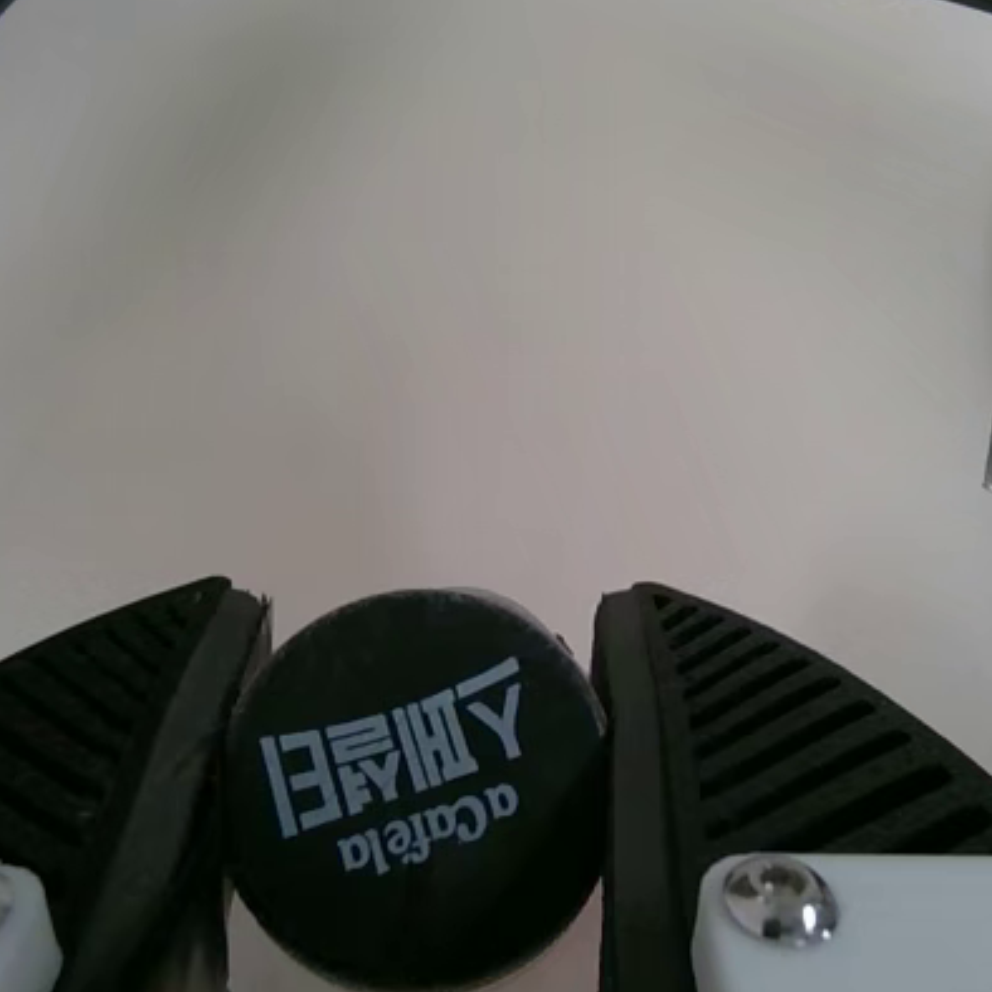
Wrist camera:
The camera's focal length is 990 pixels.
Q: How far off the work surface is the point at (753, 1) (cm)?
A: 0.0
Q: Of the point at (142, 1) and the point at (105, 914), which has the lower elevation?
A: point at (142, 1)
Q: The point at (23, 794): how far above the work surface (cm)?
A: 20.5
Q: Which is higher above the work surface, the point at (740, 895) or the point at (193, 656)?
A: point at (740, 895)
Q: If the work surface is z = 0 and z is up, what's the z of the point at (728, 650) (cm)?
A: 19.3
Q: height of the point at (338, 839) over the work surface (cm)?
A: 19.5
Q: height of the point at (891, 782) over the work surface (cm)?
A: 21.1
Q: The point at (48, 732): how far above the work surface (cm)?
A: 19.8
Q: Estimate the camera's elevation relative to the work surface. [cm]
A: 29.4
